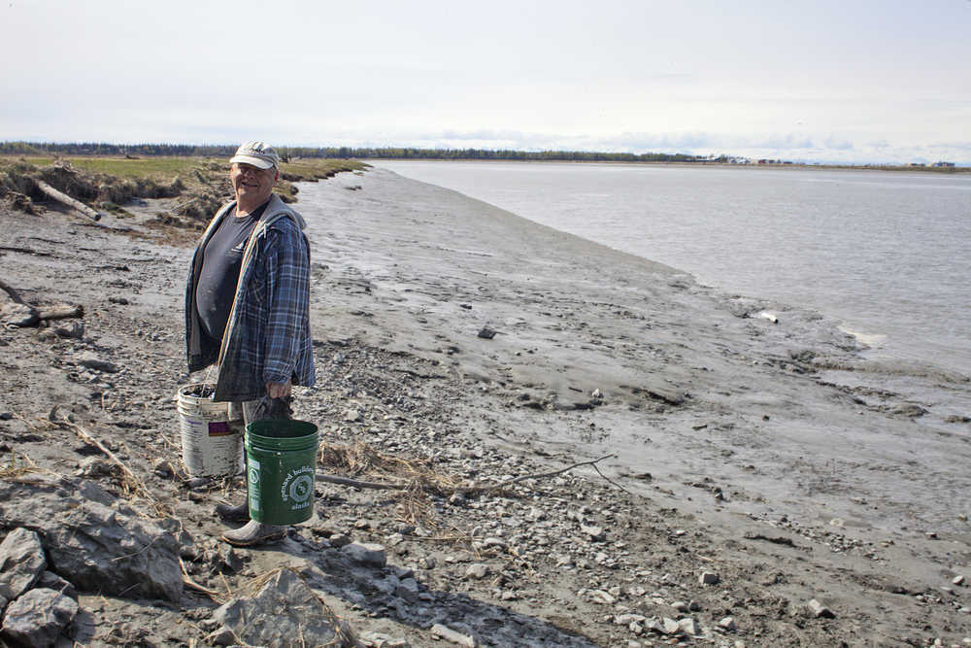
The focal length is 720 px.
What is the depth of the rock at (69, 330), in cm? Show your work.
Edge pixels: (53, 330), (85, 330)
Physical span ≈ 34.8 cm
Apparent span = 85 - 53 = 32 px
Distance from the camera = focal length × physical span / apparent span = 720 × 34.8 / 32 = 783.0 cm
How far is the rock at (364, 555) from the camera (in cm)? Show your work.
Edge pixels: (341, 552), (387, 557)
Physical span ≈ 31.3 cm
Apparent span = √((387 - 341)² + (557 - 552)²) = 46 px
Distance from the camera = focal length × physical span / apparent span = 720 × 31.3 / 46 = 489.9 cm
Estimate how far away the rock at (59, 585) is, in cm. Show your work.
Edge pixels: (35, 583), (77, 597)
Physical span ≈ 21.5 cm
Apparent span = √((77 - 35)² + (597 - 583)²) = 44 px
Distance from the camera = focal length × physical span / apparent span = 720 × 21.5 / 44 = 351.8 cm
